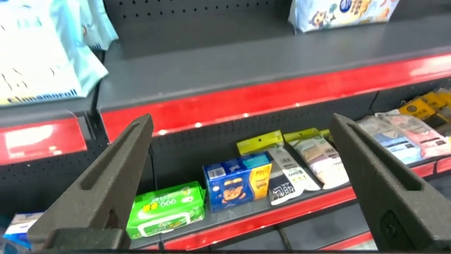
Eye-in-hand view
Q: Say someone nudges the light blue printed pack at pixel (315, 14) straight away from the middle of the picture. Would it slide right or left? Return JSON.
A: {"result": "right"}
Q: From the camera's view, which side of the light blue printed pack at pixel (315, 14) should I push, right or left, to slide it toward the green wipes pack at pixel (166, 208)? Return JSON.
A: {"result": "right"}
